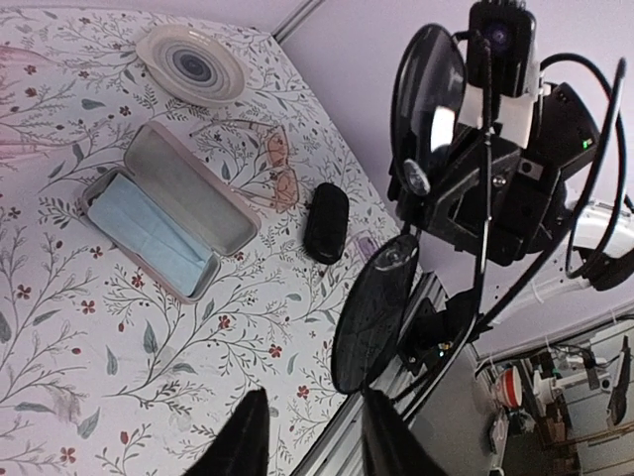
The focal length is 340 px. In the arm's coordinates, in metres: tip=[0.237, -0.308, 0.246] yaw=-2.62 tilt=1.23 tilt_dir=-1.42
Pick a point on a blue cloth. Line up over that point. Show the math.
Blue cloth: pixel (124, 212)
Going straight down, the gripper lands at: (117, 409)
Gap right in the picture ~ -0.045 m, after correcting for the viewing angle (in raw pixels, the point is right of the landing spot)
Gap up in the picture ~ 0.185 m
Picture right, in the arm's axes = (cos(yaw), sin(yaw)) = (cos(-2.62), sin(-2.62)) = (-0.867, -0.498)
Picture up, in the arm's axes = (-sin(yaw), cos(yaw)) = (0.498, -0.867)
Move = gap right * picture right + gap up * picture up = -0.045 * (-0.867, -0.498) + 0.185 * (0.498, -0.867) = (0.131, -0.138) m
New position = tip + move = (0.237, -0.308) + (0.131, -0.138) = (0.368, -0.446) m
Distance to move = sqrt(0.131**2 + (-0.138)**2) = 0.190 m
Lined up already (within 0.02 m)? 0.190 >= 0.02, so no
